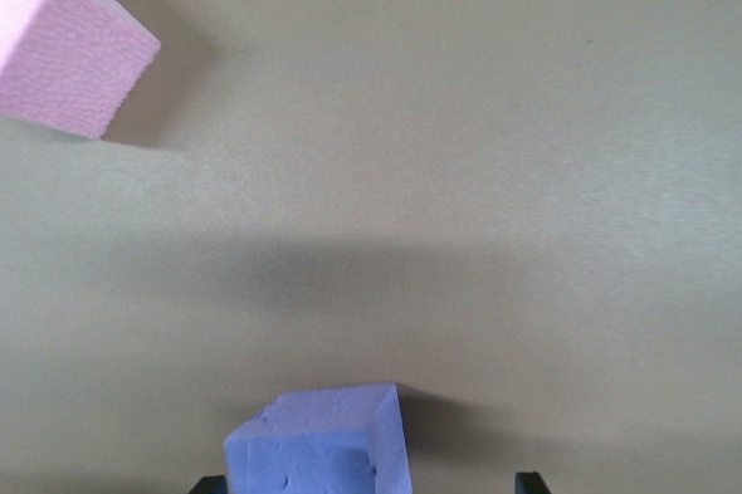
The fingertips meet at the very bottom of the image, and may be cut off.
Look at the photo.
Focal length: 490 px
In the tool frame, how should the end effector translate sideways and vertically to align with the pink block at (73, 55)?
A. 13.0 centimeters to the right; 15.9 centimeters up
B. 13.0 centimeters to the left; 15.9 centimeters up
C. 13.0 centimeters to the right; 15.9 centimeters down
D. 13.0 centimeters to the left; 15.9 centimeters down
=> B
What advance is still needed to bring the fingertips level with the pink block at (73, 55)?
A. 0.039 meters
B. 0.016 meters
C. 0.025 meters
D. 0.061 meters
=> D
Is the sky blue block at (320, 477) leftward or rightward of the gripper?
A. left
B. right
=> A
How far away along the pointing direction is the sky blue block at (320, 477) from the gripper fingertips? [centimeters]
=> 2.1 centimeters.
